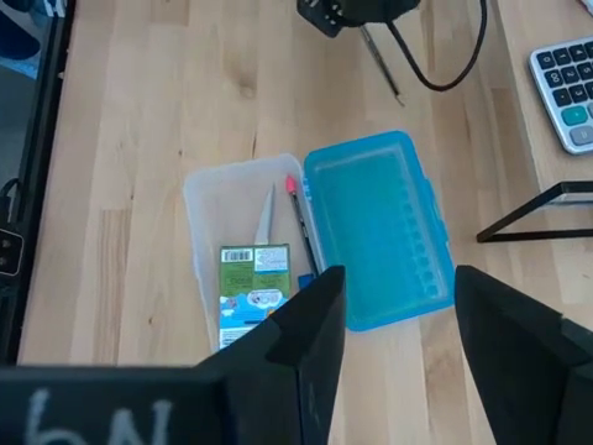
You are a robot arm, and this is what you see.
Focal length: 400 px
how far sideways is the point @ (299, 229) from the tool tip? 0.079 m to the left
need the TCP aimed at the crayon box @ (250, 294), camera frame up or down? down
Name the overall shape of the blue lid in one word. Rectangular
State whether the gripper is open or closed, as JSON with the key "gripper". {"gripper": "open"}
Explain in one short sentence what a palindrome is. A palindrome is a word or phrase that reads the same forwards and backwards.
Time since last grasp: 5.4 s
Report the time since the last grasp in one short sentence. The time since the last grasp is 5.4 s.
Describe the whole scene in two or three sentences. A clear plastic case with a blue lid lies open on a light wooden surface. Inside it are a green and blue printed box, a dark pencil-like item with a red tip, and a pale pointed object. Part of a calculator and a black metal frame are visible on the right.
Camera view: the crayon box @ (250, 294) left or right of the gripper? left
